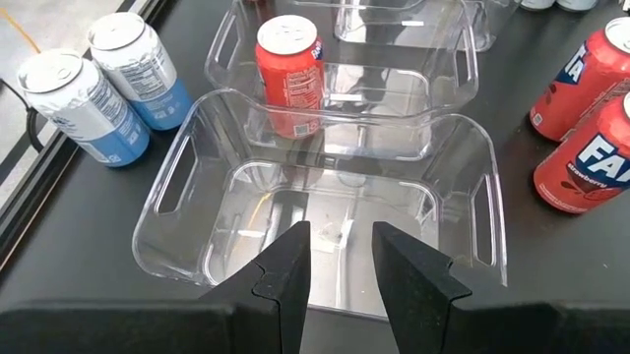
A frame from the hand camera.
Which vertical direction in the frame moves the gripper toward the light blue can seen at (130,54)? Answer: Up
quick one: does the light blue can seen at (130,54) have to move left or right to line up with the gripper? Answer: Right
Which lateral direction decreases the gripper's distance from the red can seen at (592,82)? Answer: Right
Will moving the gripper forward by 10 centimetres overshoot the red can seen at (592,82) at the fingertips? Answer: No
